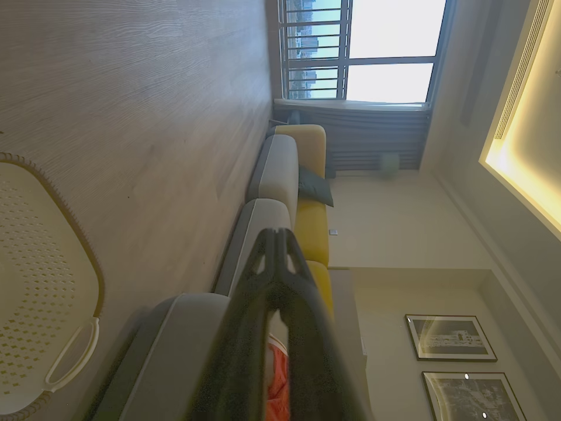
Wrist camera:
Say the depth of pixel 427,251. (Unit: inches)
117.3
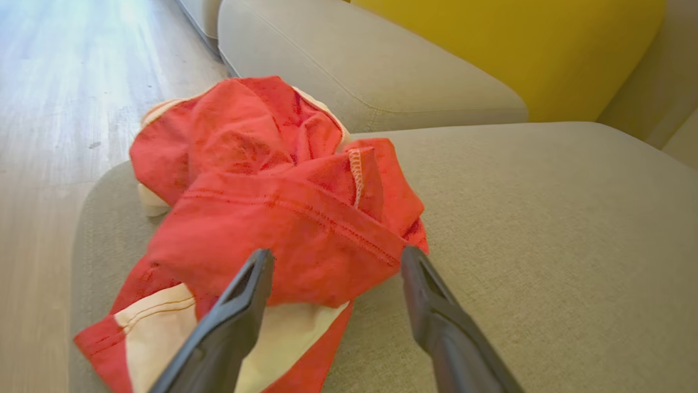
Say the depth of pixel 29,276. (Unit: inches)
21.8
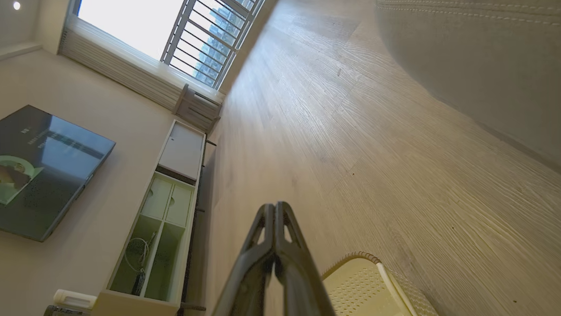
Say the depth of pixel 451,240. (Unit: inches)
18.8
